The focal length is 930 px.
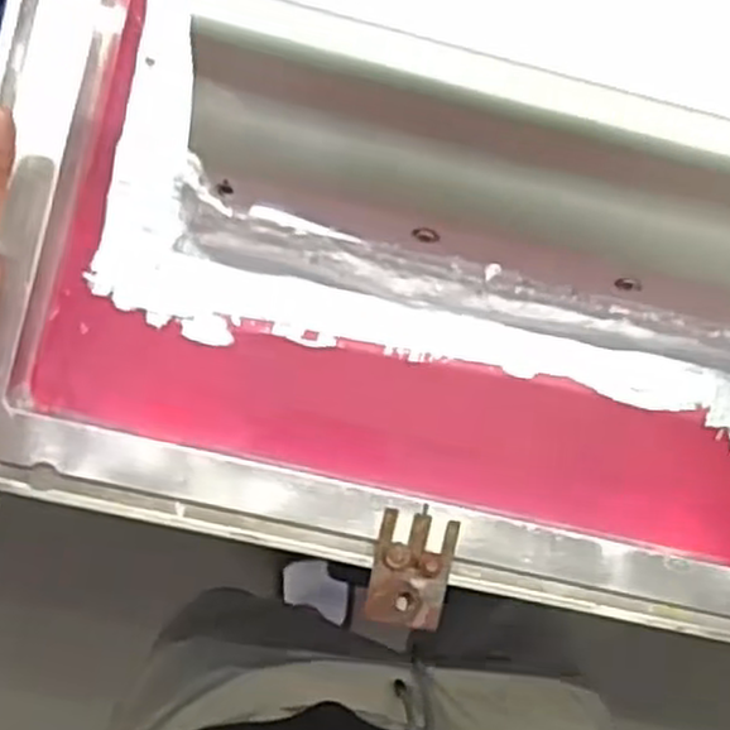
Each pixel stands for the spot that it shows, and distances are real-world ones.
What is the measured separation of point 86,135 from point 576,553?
31.4 centimetres

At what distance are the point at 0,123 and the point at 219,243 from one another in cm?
10.3

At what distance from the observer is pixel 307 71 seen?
388 mm

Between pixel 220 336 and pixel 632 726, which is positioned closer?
pixel 220 336

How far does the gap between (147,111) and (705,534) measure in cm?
36.1

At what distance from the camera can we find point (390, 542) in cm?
44.9

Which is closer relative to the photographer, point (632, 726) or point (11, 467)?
point (11, 467)

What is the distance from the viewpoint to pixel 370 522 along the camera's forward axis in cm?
44.9

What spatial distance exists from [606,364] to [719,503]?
0.324ft

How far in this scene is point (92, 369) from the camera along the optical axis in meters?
0.469

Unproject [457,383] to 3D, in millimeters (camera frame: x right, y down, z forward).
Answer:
(48, 10, 480)

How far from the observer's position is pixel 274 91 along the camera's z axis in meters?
0.391

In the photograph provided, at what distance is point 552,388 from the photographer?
48.4 cm

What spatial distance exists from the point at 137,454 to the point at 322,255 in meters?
0.129

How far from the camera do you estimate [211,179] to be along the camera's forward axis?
0.414m

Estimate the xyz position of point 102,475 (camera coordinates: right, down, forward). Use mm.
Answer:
(-124, 53, 449)

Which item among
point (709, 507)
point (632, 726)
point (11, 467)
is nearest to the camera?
point (11, 467)

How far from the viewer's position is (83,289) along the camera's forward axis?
467 millimetres

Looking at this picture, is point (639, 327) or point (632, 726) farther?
point (632, 726)

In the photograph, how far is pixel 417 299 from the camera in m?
0.471

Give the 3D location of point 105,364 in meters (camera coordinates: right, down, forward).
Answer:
(-0.127, 0.000, 0.469)

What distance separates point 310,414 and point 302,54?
0.579ft

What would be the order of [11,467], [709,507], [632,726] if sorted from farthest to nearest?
[632,726], [709,507], [11,467]
